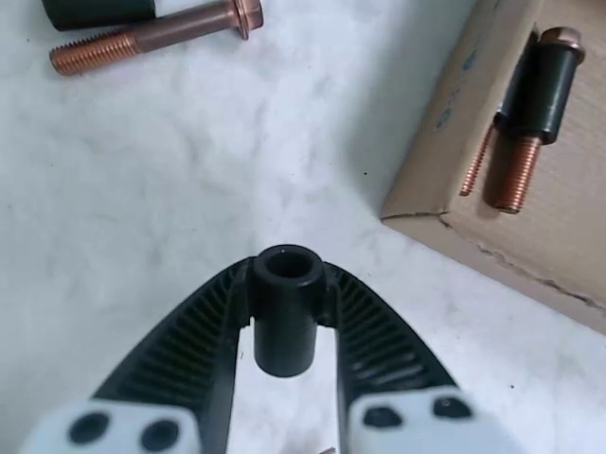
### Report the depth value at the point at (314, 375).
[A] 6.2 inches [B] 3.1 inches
A

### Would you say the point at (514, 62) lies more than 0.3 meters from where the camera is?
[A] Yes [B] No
B

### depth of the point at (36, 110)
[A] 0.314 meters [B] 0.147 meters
B

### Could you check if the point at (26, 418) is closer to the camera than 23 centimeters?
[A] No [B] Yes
B

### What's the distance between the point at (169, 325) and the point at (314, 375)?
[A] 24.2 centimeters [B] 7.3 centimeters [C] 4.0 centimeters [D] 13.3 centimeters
B

